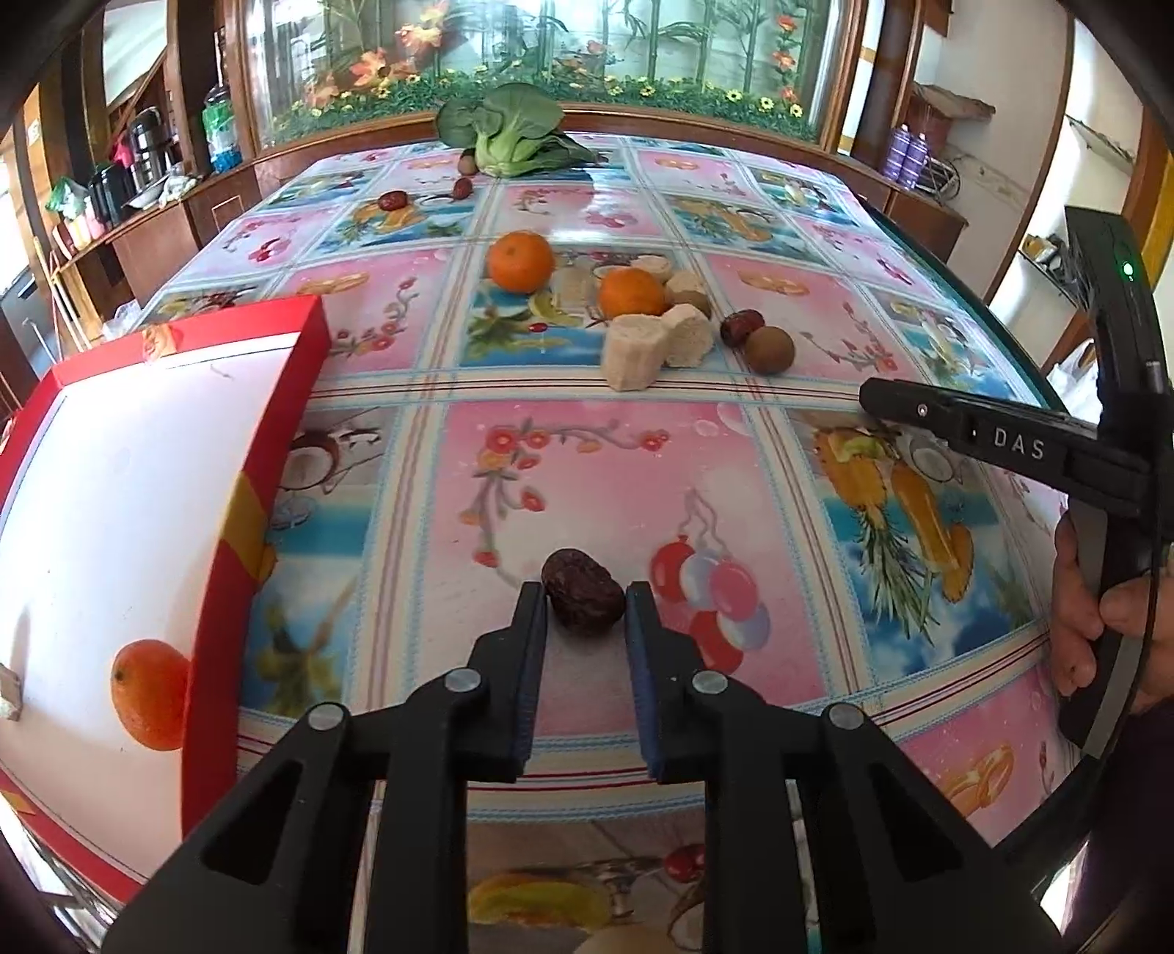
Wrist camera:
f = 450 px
Were the two exactly the same model, which would appear bigger in this gripper's view, the pale rough chunk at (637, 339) or the dark wrinkled date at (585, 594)?
Answer: The dark wrinkled date
Would an on-camera flash light the pale rough chunk more strongly than the dark wrinkled date?
Answer: No
Reading the photo as a north-up map, which of the pale rough chunk or the dark wrinkled date would you reach first when walking in from its northern edge?
Answer: The pale rough chunk
If y counts upward from the bottom of the image, does min(y of the dark wrinkled date, y of the pale rough chunk) equal the y of the dark wrinkled date?
Answer: Yes
